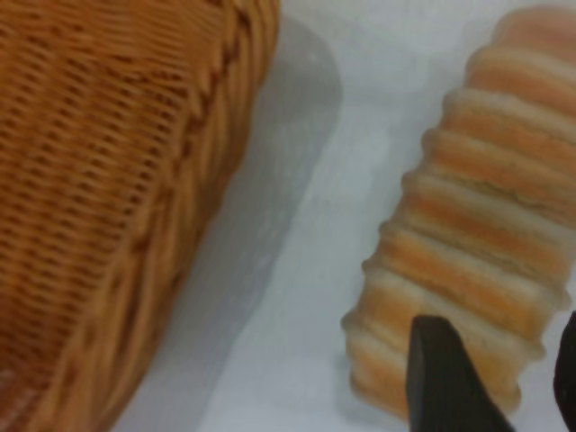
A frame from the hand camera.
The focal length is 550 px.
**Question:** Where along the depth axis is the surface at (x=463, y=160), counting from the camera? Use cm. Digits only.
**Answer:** 18.3

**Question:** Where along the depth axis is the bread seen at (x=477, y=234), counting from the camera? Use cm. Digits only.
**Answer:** 17.7

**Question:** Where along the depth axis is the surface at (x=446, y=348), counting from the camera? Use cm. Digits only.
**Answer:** 10.7

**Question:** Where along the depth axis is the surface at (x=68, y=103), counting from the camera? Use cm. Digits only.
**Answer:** 24.6

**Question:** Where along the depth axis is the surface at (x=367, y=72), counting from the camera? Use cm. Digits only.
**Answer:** 23.3

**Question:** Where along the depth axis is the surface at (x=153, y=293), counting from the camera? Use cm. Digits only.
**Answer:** 15.8

